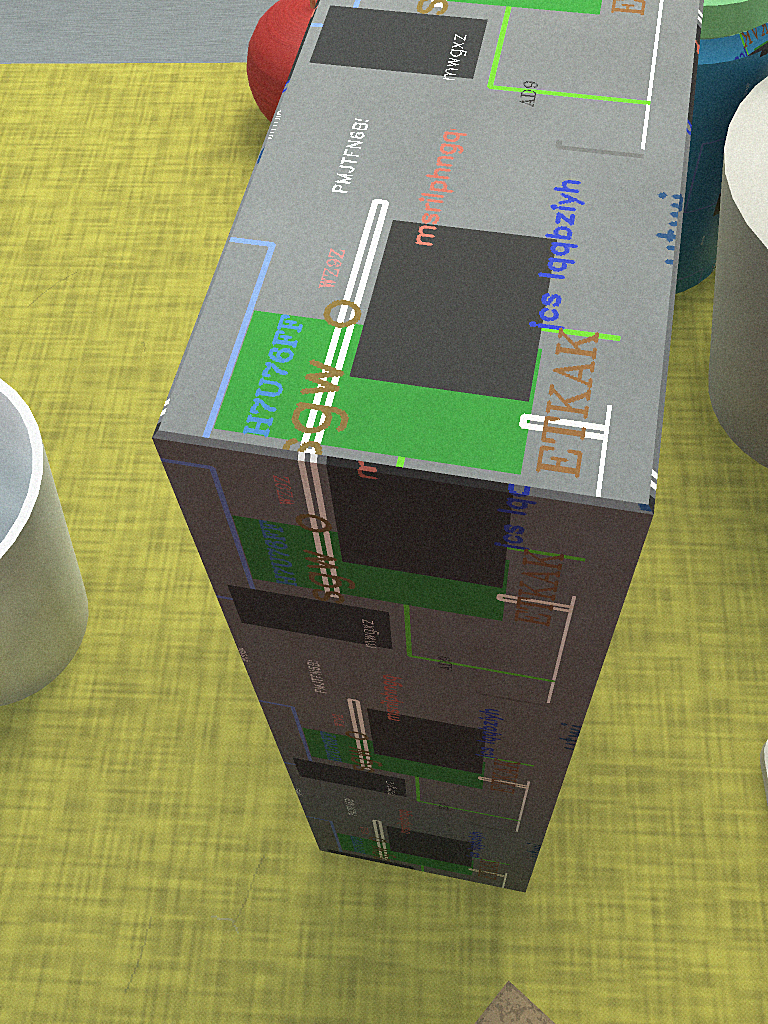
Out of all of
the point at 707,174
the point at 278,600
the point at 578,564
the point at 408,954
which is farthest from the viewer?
the point at 707,174

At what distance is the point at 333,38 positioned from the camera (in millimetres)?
176

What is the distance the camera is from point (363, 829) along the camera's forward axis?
11.68 inches

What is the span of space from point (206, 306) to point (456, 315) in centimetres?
3.4

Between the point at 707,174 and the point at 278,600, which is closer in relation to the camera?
the point at 278,600

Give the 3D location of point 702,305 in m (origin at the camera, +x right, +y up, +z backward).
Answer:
(0.128, 0.083, -0.434)

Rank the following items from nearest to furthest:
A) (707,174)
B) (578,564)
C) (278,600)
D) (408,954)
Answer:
(578,564) → (278,600) → (408,954) → (707,174)

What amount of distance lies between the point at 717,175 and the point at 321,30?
24.2cm

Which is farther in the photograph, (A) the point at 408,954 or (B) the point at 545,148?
(A) the point at 408,954

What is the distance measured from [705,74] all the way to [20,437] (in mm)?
240

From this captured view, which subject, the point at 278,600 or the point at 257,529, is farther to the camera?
the point at 278,600

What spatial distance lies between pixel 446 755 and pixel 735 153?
20.8cm

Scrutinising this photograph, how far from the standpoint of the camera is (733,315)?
1.143 ft

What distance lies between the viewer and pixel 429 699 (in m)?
0.199

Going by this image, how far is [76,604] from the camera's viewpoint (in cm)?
35.5

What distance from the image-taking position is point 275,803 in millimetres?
341

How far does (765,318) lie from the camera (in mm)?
328

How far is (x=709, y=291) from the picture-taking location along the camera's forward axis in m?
0.438

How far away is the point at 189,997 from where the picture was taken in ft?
1.028

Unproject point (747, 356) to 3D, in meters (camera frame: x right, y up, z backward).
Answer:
(0.118, 0.051, -0.352)

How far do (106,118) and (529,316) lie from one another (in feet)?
1.386

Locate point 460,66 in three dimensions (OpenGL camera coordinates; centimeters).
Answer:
(1.2, 7.0, -17.1)

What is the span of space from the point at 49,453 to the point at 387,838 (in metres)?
0.204
